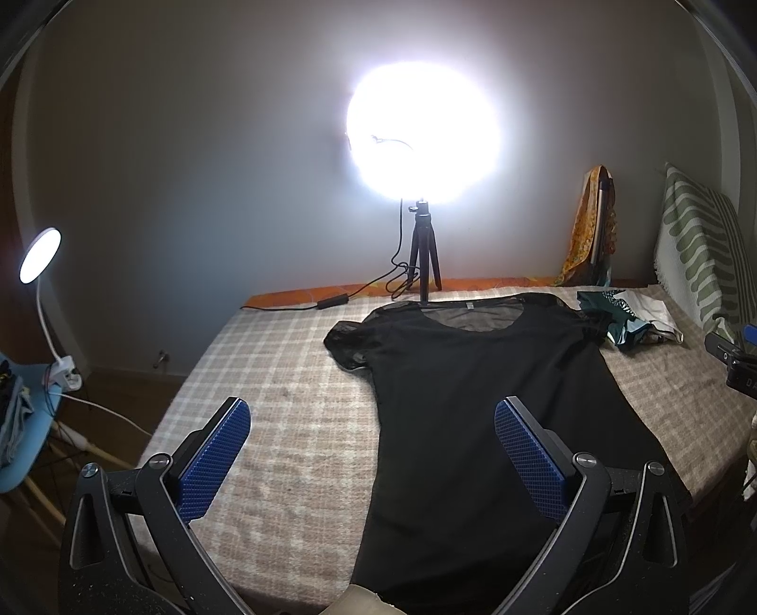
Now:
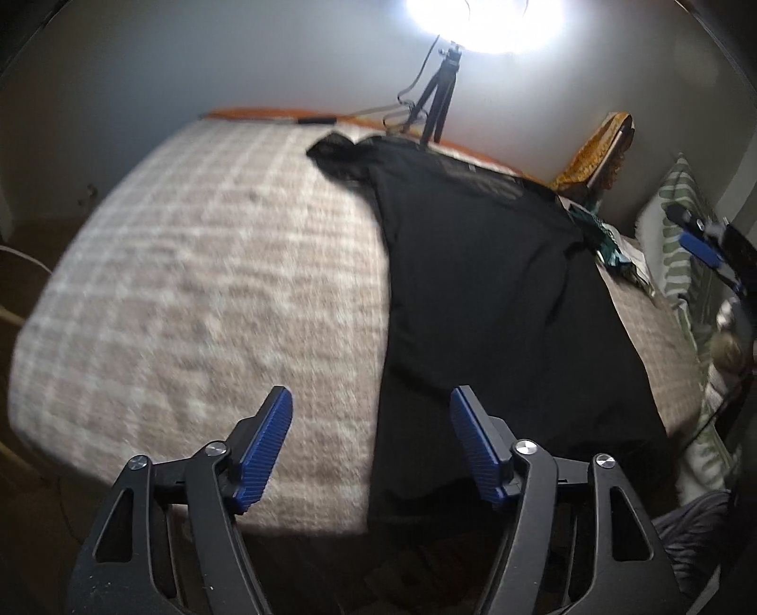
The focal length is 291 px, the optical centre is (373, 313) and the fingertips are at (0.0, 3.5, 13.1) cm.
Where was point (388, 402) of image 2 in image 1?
[368, 535]
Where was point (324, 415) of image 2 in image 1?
[329, 541]
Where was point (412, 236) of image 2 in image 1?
[398, 412]
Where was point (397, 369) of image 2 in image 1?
[375, 514]
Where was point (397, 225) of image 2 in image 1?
[387, 404]
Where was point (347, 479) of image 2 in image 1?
[341, 577]
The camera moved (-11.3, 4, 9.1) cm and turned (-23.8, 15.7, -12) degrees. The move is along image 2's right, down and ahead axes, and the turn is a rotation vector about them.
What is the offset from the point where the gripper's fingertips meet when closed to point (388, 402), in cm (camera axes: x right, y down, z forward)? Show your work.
Same point in image 1: (368, 535)
Lens distortion: too large to triangulate
Depth ≈ 17.1 cm
Right of the camera ≈ 0.9 cm
Down from the camera ≈ 5.5 cm
From the fingertips = (right, down, depth) - fingertips = (0.9, 5.5, 17.1) - (0.0, 3.5, 13.1) = (0.9, 2.0, 4.0) cm
If I closed now, would that point be between the fingertips? no
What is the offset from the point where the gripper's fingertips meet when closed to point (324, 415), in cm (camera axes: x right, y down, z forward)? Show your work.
Same point in image 1: (329, 541)
Lens distortion: too large to triangulate
Depth ≈ 16.4 cm
Right of the camera ≈ -2.9 cm
Down from the camera ≈ 6.1 cm
From the fingertips = (right, down, depth) - fingertips = (-2.9, 6.1, 16.4) - (0.0, 3.5, 13.1) = (-2.9, 2.6, 3.3) cm
If I closed now, would that point be between the fingertips? no
